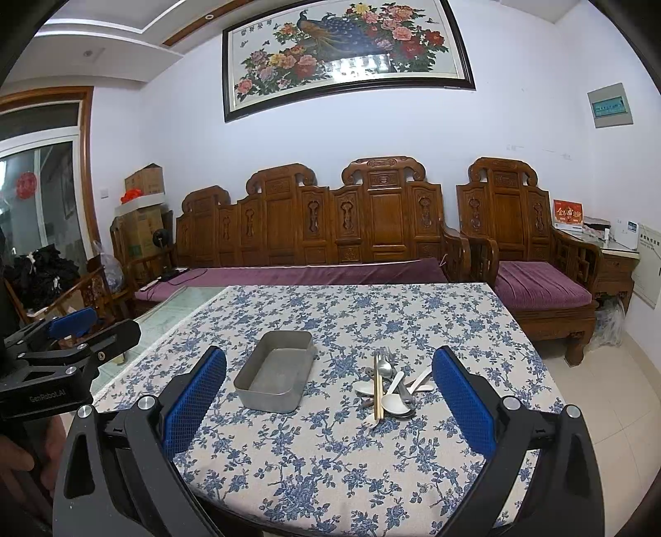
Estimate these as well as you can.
What distance is the point at (305, 65) from the camera at?
A: 31.7cm
B: 130.7cm
C: 64.4cm
=> B
Tell me: the point at (155, 229) or the point at (492, 250), which is nearer the camera?
A: the point at (155, 229)
B: the point at (492, 250)
=> B
the depth at the point at (115, 338)?
A: 11.1cm
B: 6.8cm
=> A
